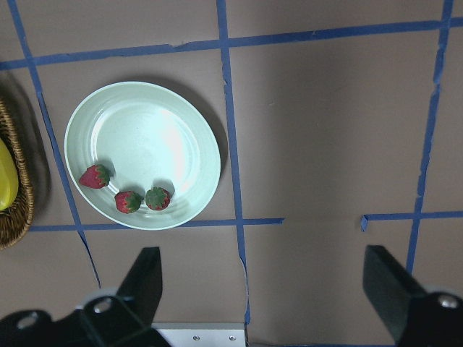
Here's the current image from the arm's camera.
end effector approach offset of the plate @ column 135, row 128: 27 centimeters
gripper advance to level with the red strawberry @ column 95, row 178: 26 centimeters
end effector line-up move for the plate @ column 135, row 128: left by 14 centimeters, up by 4 centimeters
the red strawberry @ column 95, row 178 side-to-side offset from the gripper axis: left by 20 centimeters
